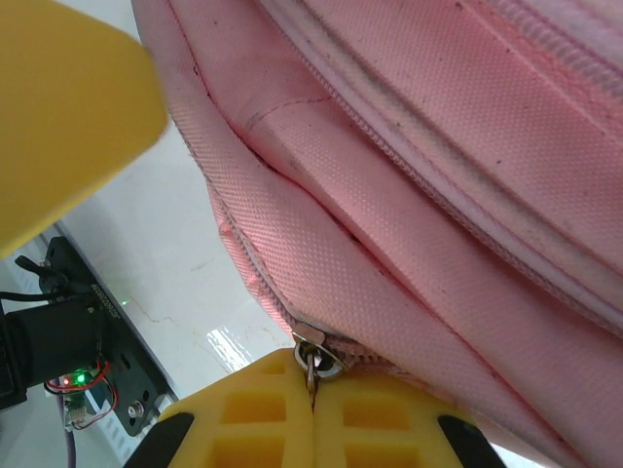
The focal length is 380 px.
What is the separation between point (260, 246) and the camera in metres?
0.079

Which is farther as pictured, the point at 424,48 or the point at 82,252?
the point at 82,252

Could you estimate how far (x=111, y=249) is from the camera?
13.02 inches

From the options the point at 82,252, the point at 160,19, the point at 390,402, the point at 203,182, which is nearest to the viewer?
the point at 390,402

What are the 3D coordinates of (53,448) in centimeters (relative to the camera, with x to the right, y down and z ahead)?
(-28.7, 24.2, 42.5)

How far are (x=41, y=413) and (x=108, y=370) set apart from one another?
0.604ft

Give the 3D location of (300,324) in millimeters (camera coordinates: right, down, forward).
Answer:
(-2, 18, 76)

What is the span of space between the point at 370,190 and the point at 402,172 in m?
0.011

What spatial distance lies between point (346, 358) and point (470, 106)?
0.186 ft

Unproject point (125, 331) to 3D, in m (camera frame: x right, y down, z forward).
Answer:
(-0.157, 0.084, 0.324)

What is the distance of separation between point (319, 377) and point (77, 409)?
369mm

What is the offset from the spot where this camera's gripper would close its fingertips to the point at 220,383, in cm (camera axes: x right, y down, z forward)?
(-1.9, -0.5, -2.0)

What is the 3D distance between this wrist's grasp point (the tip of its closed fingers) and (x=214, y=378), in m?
0.203

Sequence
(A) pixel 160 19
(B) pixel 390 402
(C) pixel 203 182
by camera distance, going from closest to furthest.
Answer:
(B) pixel 390 402
(A) pixel 160 19
(C) pixel 203 182

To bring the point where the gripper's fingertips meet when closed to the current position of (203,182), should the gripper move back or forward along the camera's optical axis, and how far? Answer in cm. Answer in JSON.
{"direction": "forward", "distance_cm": 16.8}

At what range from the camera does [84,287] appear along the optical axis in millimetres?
348

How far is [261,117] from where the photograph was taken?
9.1cm

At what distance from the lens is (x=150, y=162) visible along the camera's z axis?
292 millimetres

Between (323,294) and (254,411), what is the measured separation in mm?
25

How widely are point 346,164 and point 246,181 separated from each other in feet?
0.072

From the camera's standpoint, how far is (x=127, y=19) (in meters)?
0.284

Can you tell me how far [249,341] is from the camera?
250mm

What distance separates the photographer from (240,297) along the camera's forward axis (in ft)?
0.823

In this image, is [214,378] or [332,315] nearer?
[332,315]

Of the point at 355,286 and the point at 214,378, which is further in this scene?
the point at 214,378

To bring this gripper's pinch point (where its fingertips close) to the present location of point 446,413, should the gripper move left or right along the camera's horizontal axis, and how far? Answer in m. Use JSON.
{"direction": "right", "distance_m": 0.021}

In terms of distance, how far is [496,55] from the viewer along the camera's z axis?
0.256 feet
